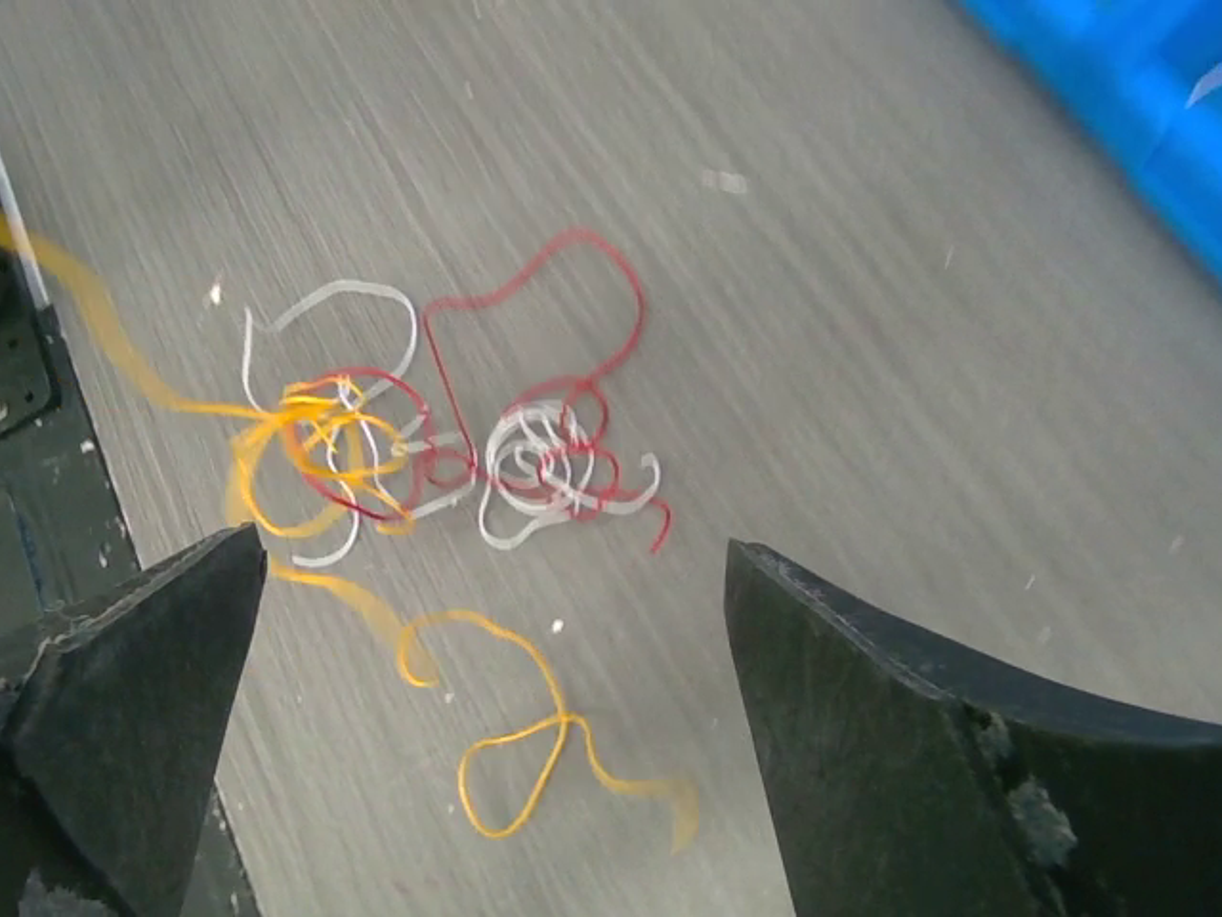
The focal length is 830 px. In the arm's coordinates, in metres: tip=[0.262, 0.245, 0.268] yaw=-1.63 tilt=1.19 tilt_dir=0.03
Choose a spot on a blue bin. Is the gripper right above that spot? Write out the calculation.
Blue bin: pixel (1177, 75)
Spot straight below the gripper: (609, 655)
Error right in the image ~ 0.256 m
Error up in the image ~ 0.239 m
Image right, in the arm's axes = (cos(yaw), sin(yaw)) = (cos(-1.63), sin(-1.63)) = (-0.059, -0.998)
Image up, in the arm's axes = (-sin(yaw), cos(yaw)) = (0.998, -0.059)
Move = error right * image right + error up * image up = 0.256 * (-0.059, -0.998) + 0.239 * (0.998, -0.059) = (0.223, -0.270) m
Target = tip + move = (0.262, 0.245) + (0.223, -0.270) = (0.485, -0.025) m
Distance to move = sqrt(0.223**2 + (-0.270)**2) = 0.350 m
Lined up (within 0.02 m)? 0.350 >= 0.02, so no
